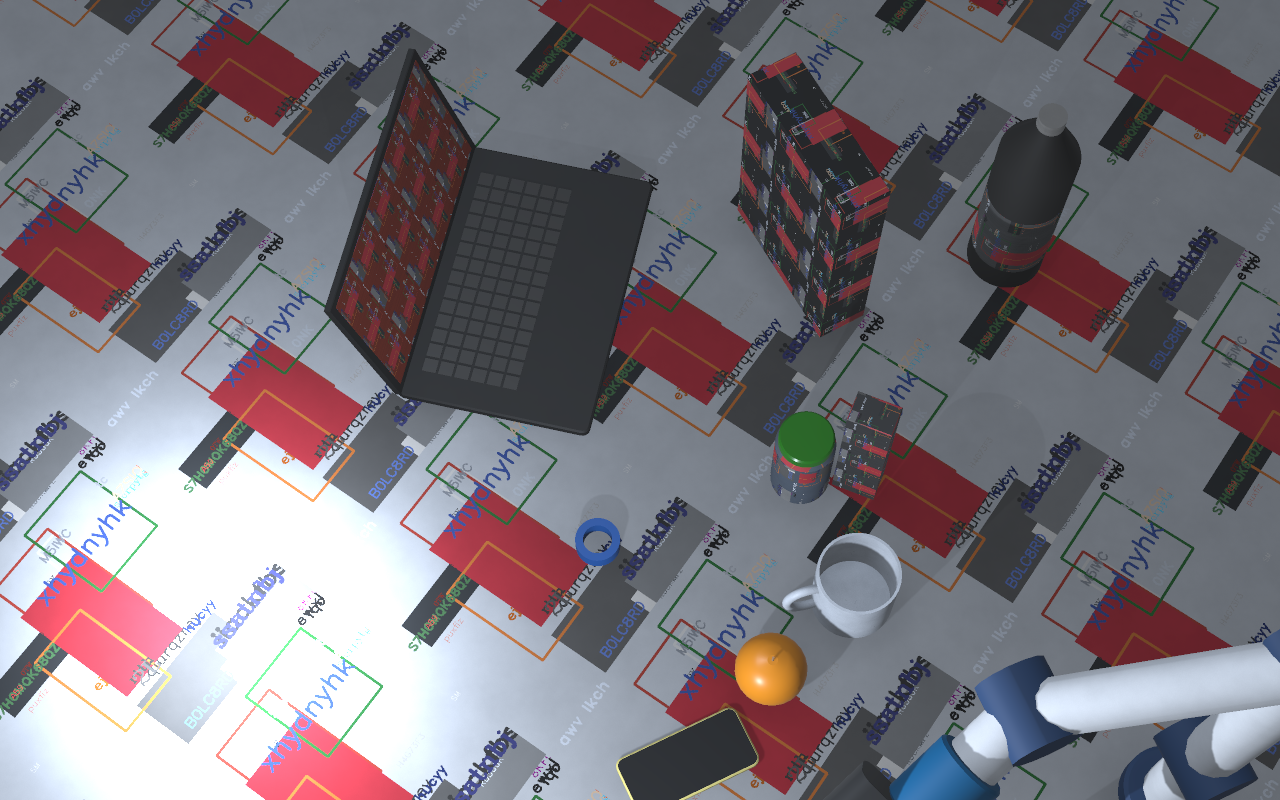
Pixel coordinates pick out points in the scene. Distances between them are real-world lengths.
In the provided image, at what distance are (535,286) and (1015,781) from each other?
770 mm

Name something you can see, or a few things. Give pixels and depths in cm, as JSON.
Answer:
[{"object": "box", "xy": [866, 444], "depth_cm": 206.5}]

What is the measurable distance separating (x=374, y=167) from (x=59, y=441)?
0.48 metres

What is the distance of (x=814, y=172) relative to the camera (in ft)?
6.62

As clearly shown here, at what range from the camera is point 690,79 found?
240.9cm

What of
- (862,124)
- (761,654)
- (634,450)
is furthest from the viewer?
(862,124)

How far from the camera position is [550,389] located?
223.9 cm

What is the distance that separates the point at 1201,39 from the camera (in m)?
2.42

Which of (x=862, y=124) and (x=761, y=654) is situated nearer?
(x=761, y=654)

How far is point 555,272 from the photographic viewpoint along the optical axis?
90.39 inches

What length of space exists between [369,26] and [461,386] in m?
0.51

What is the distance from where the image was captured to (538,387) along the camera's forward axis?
2.24m

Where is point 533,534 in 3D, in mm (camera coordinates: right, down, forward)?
(-118, 149, 2185)

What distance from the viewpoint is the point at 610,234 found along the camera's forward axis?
7.593ft

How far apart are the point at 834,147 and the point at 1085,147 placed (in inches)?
18.76

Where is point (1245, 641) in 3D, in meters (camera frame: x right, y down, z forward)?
(0.652, 0.260, 2.131)

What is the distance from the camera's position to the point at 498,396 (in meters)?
2.24

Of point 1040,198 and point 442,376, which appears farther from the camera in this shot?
point 442,376
